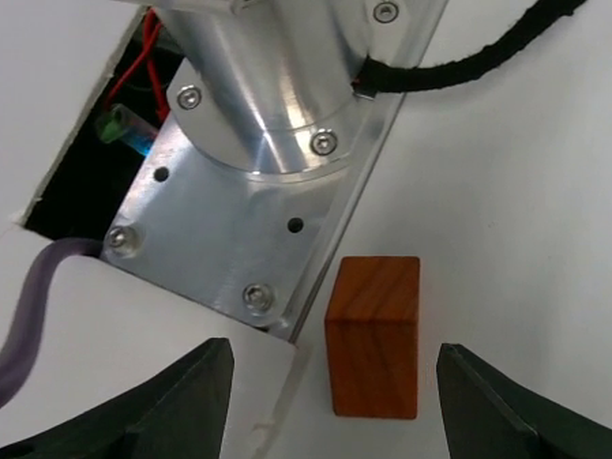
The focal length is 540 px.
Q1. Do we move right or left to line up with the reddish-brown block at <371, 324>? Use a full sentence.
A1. To line up with the reddish-brown block at <371, 324>, the gripper must shift right.

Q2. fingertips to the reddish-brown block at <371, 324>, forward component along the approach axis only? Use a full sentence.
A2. The forward distance from the fingertips along the approach axis to the reddish-brown block at <371, 324> is 19 millimeters.

